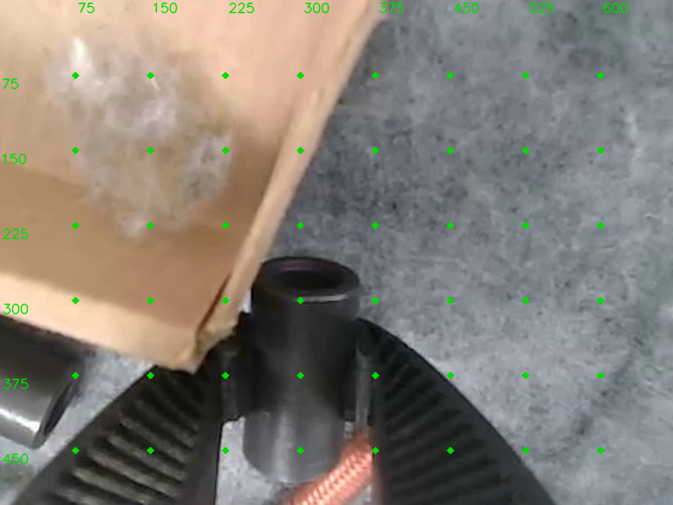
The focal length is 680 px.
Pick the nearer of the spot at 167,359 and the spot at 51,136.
the spot at 167,359
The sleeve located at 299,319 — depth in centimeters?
11cm
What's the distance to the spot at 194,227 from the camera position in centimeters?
12cm
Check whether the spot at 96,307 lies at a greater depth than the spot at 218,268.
no
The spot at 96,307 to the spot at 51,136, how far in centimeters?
5cm
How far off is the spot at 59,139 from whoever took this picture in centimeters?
12cm
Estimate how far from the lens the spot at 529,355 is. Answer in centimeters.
13cm
